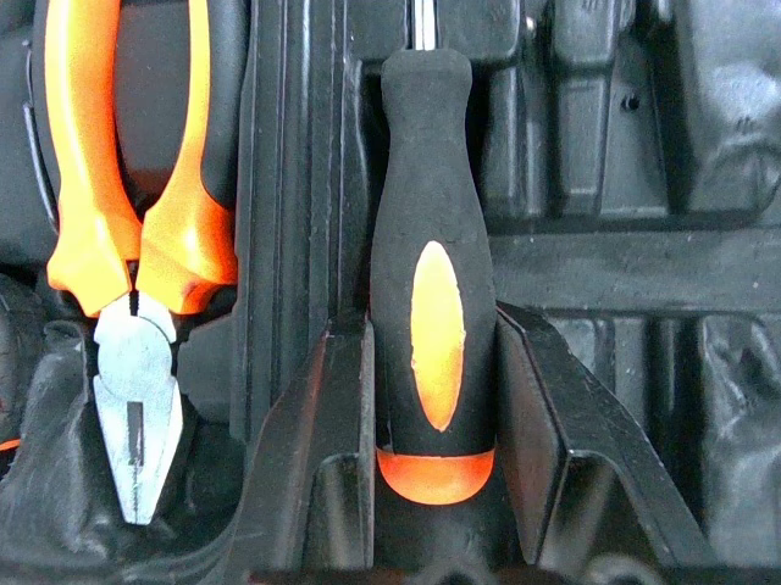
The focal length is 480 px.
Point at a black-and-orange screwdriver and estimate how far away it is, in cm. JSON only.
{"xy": [435, 279], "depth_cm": 7.8}
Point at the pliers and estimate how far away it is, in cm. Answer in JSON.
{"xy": [127, 262], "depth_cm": 10.5}
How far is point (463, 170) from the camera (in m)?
0.082
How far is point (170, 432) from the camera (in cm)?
10.3
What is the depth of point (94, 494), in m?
0.106
